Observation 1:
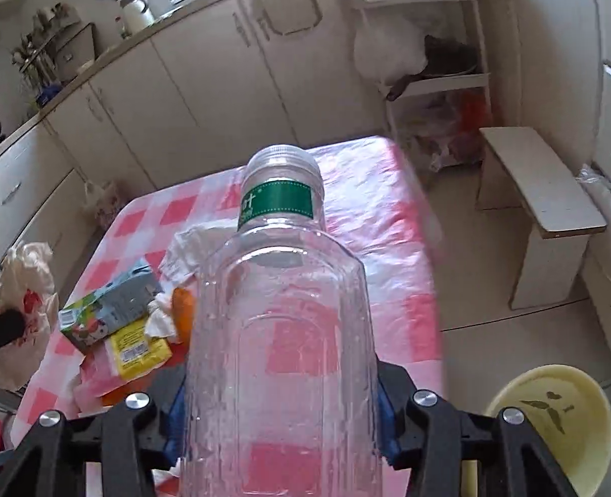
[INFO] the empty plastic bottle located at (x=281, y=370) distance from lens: 0.081 m
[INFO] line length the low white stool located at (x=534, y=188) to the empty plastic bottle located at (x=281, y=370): 0.634 m
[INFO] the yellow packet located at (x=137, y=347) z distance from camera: 0.251 m
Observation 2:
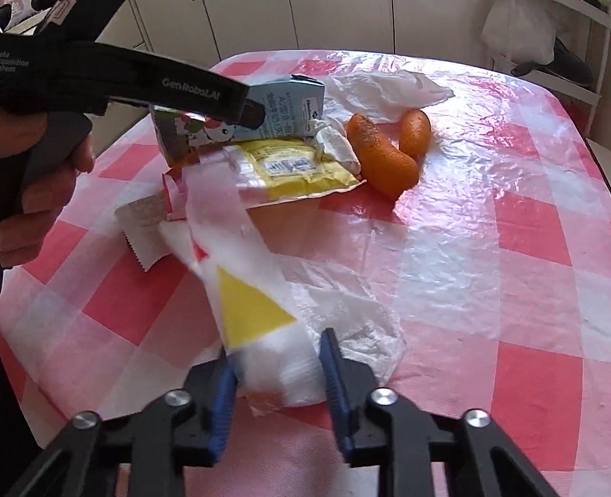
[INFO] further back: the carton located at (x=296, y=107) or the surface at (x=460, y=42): the surface at (x=460, y=42)
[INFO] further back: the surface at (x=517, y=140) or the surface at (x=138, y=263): the surface at (x=517, y=140)
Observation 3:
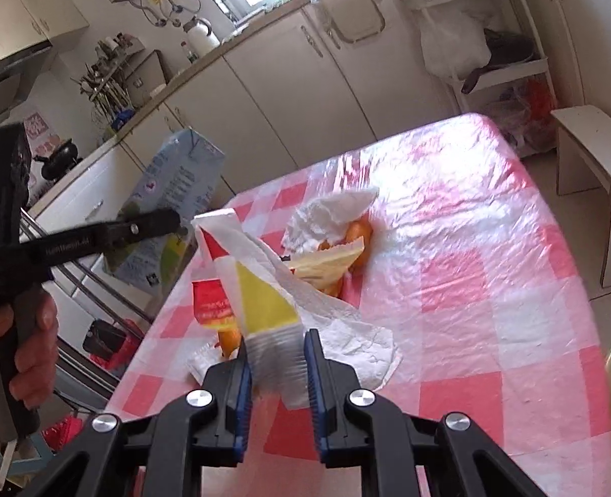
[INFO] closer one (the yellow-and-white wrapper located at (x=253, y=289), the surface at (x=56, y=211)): the yellow-and-white wrapper located at (x=253, y=289)
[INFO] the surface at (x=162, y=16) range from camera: 1.302 m
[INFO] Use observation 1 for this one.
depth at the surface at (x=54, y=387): 0.268 m
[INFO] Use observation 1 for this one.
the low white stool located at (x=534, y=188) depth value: 0.486 m
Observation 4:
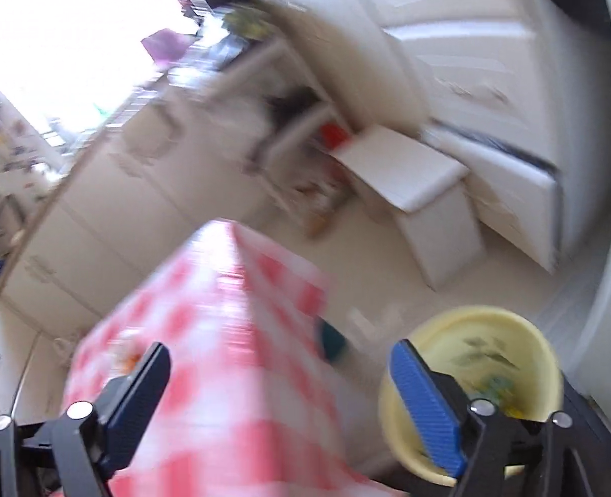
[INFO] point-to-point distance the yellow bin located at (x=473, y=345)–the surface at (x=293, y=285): 0.330 m
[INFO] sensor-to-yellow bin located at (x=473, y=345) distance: 0.399 m
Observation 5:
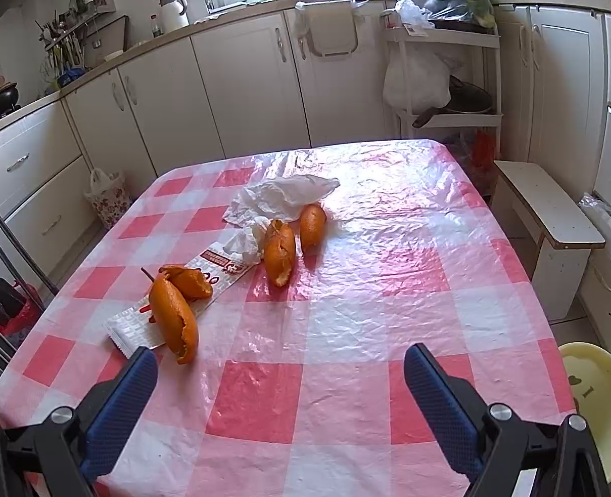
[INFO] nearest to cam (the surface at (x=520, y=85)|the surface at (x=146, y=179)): the surface at (x=520, y=85)
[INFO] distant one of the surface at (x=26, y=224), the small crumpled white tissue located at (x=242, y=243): the surface at (x=26, y=224)
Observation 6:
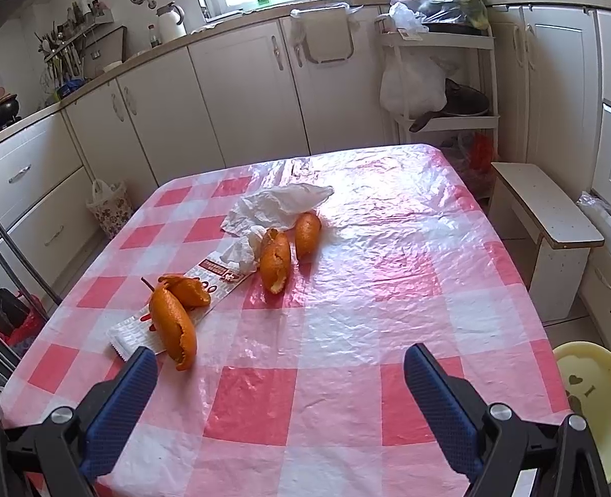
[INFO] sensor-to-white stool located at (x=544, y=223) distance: 0.516 m
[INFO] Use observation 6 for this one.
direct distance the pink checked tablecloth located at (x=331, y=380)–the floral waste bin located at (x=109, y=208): 1.396 m
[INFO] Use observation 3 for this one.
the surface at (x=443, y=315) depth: 0.210 m
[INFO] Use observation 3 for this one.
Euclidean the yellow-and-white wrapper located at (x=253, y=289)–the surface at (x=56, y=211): 1.353 m
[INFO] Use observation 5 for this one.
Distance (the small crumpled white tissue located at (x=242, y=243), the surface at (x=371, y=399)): 0.178 m
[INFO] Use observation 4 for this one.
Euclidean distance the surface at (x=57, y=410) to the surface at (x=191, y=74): 1.606 m
